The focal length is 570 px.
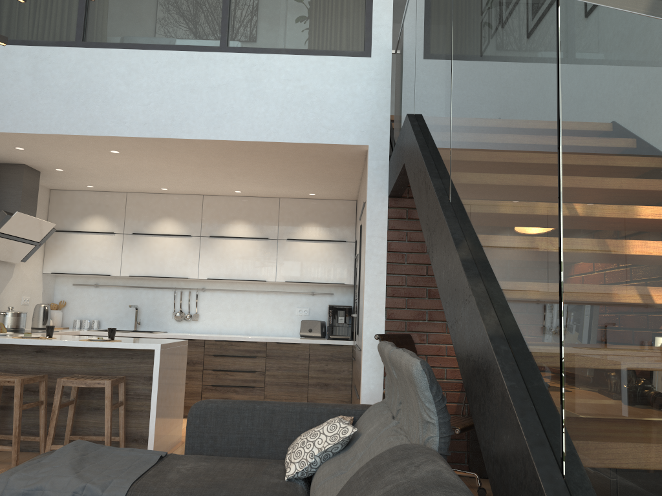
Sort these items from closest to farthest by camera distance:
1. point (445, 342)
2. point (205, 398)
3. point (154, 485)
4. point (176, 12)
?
1. point (154, 485)
2. point (445, 342)
3. point (176, 12)
4. point (205, 398)

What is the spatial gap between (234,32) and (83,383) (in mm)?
2855

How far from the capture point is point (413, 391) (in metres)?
1.75

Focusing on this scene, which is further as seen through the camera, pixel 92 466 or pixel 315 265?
pixel 315 265

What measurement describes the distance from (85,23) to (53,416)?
2988 mm

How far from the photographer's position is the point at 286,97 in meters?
4.40

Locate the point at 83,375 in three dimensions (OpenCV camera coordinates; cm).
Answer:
(-183, 95, 425)

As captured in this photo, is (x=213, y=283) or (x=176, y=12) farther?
(x=213, y=283)

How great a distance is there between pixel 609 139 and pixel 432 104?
181 cm

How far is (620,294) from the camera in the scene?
2.80 ft

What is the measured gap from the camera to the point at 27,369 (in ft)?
14.4

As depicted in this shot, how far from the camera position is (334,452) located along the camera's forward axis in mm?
2489

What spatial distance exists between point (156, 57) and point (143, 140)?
648 millimetres

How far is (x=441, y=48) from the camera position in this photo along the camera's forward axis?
249 centimetres

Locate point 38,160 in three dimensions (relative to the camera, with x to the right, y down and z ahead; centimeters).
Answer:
(-264, -79, 518)

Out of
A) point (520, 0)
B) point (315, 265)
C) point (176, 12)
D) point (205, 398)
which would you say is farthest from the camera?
point (315, 265)

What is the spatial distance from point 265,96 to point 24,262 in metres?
3.37

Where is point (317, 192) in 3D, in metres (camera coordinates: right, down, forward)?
(-0.14, -0.59, 6.07)

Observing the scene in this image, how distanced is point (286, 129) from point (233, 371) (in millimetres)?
2764

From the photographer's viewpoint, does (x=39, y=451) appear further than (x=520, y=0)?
Yes

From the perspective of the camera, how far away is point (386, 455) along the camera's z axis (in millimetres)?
1491

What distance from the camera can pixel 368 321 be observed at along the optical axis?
4.19 m

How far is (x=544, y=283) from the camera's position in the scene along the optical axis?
3.83 ft
